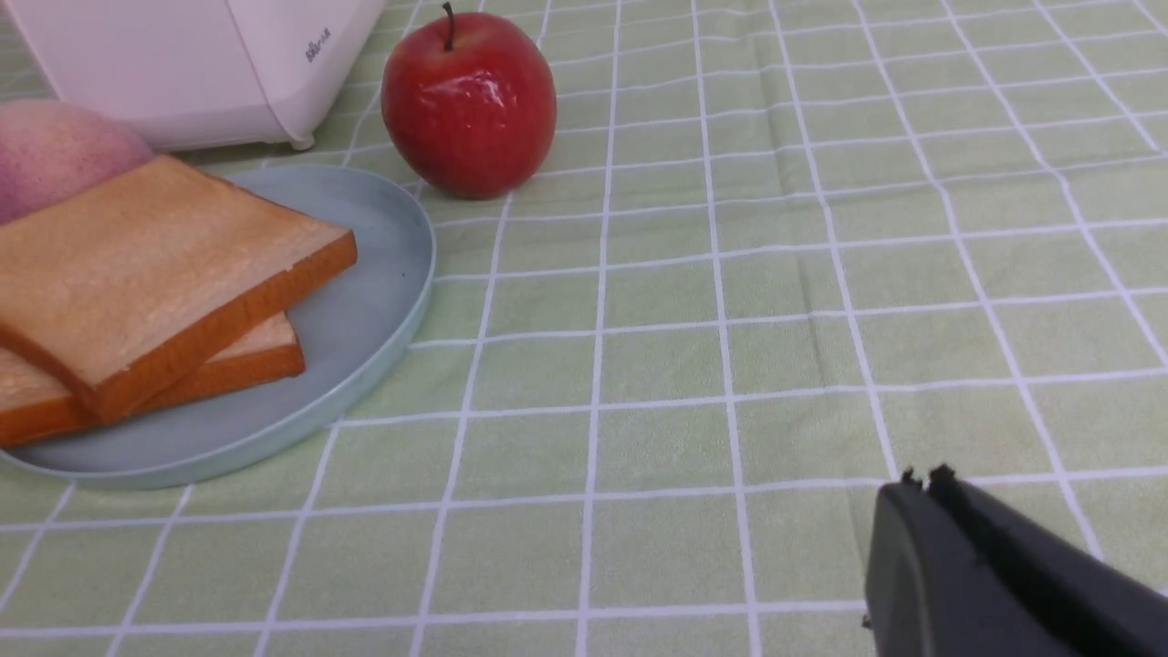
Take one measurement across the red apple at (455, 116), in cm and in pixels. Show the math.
True span ≈ 7.8 cm
Endpoints: (404, 159), (538, 48)
Apparent span = √((538 - 404)² + (159 - 48)²) = 174 px
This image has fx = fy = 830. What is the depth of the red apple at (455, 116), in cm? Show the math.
Depth = focal length × true span / apparent span = 830 × 7.8 / 174 = 37.2 cm
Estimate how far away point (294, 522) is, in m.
0.276
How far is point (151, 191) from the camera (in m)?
0.359
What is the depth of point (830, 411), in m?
0.275
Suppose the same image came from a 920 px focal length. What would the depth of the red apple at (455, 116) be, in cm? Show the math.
Depth = focal length × true span / apparent span = 920 × 7.8 / 174 = 41.2 cm
